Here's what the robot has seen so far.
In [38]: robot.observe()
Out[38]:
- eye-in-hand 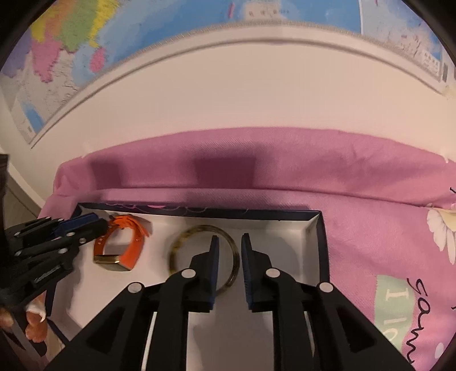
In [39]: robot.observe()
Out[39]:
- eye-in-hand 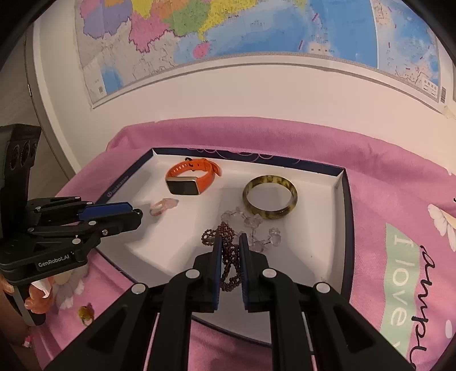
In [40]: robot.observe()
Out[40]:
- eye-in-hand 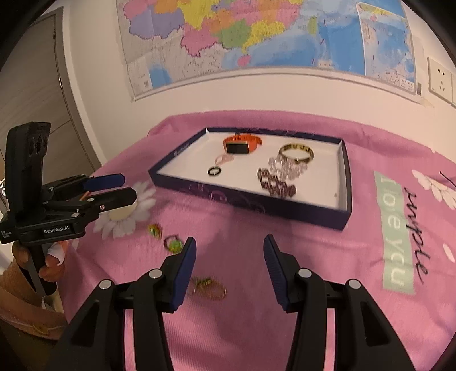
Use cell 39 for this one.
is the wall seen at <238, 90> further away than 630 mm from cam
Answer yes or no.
no
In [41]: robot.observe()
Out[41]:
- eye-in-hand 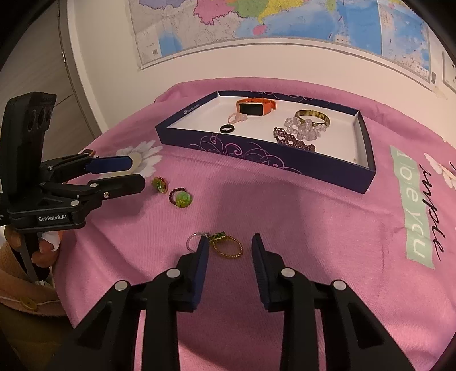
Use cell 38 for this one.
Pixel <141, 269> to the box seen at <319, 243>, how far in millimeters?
approx. 160 mm
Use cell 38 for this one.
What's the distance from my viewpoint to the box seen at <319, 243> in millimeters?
approx. 114 mm
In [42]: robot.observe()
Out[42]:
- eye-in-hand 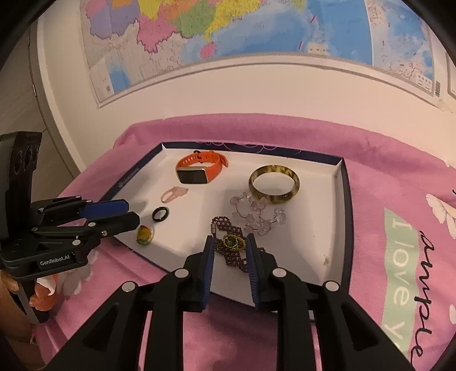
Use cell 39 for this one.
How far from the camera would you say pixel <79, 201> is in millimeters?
approx. 139 mm
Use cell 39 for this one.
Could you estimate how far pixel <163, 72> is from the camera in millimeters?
approx. 269 mm
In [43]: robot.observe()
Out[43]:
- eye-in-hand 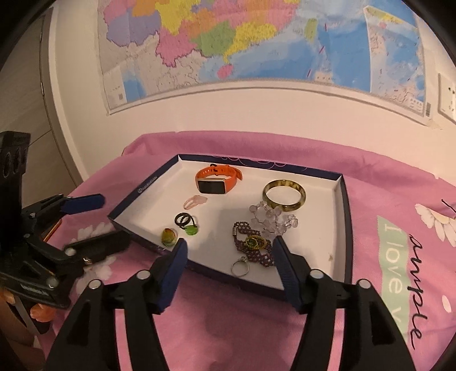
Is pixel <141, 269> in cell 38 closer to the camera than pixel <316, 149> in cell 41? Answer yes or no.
yes
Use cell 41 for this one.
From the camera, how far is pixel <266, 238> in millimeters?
approx. 132 mm
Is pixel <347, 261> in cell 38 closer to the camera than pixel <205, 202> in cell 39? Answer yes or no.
yes
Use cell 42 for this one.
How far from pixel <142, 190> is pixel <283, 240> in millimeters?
approx. 216 mm
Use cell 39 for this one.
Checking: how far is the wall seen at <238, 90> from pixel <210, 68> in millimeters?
approx. 64 mm
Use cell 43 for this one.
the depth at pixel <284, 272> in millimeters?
approx. 86 mm
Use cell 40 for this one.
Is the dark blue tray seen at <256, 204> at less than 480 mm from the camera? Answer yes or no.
yes
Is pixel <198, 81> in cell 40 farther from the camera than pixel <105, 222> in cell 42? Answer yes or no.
yes
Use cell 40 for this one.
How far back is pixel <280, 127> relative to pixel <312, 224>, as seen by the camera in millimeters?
approx. 194 mm
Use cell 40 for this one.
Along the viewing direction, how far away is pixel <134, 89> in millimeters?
approx. 534 mm
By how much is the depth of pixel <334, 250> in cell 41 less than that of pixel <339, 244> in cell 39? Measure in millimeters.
21 mm
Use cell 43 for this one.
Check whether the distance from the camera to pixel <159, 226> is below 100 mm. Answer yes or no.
no
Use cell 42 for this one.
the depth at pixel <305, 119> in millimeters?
approx. 251 mm
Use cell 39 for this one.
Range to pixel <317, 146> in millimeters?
approx. 237 mm
